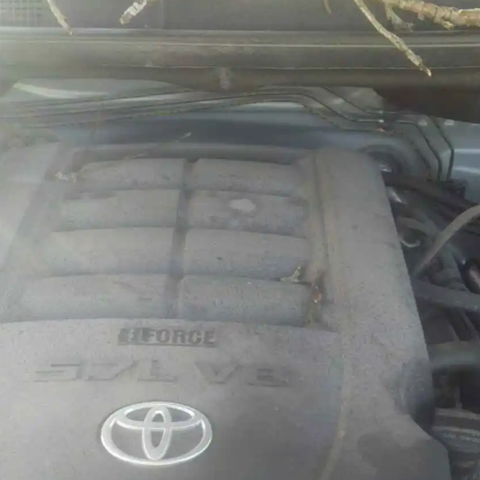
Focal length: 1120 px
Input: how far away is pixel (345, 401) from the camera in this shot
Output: Depth: 920mm.
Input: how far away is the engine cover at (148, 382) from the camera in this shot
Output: Depth: 908mm.
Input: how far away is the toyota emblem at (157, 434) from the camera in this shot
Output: Depth: 881mm.
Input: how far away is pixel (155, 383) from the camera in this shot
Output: Depth: 908mm.
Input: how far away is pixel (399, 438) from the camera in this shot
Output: Depth: 904mm.
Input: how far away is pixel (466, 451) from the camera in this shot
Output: Depth: 908mm.
